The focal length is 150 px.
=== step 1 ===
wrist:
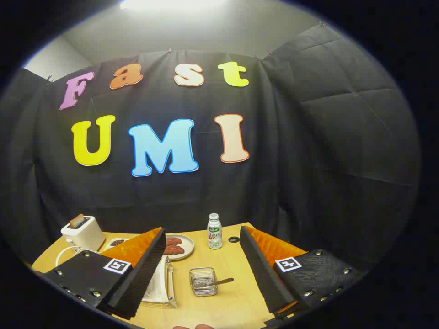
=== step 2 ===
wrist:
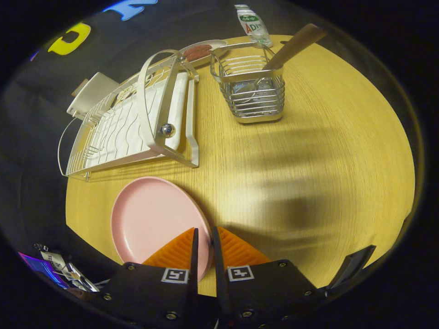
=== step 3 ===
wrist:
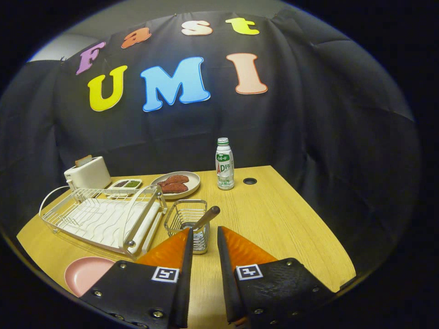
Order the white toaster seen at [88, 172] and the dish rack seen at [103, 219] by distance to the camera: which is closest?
The dish rack
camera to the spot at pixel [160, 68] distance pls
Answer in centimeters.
54.5 centimetres
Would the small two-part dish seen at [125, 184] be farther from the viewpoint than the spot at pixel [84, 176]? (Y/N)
Y
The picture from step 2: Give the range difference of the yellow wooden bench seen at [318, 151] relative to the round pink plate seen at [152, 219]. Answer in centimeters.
-4.0 centimetres
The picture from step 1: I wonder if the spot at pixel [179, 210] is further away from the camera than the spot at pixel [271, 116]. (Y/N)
N
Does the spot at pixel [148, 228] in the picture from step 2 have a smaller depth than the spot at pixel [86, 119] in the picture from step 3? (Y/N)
Y
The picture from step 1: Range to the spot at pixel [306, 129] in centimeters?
67.3 centimetres
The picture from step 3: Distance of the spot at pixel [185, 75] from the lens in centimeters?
56.7 centimetres
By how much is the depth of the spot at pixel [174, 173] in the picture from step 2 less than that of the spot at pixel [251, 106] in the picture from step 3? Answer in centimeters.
42.5 centimetres
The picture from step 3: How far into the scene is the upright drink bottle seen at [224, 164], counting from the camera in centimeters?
47.2 centimetres
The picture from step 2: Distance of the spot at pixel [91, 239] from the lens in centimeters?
23.5 centimetres
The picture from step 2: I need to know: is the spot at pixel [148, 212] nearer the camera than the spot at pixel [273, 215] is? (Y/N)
N
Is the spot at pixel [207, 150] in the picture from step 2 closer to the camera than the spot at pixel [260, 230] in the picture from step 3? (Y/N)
Y
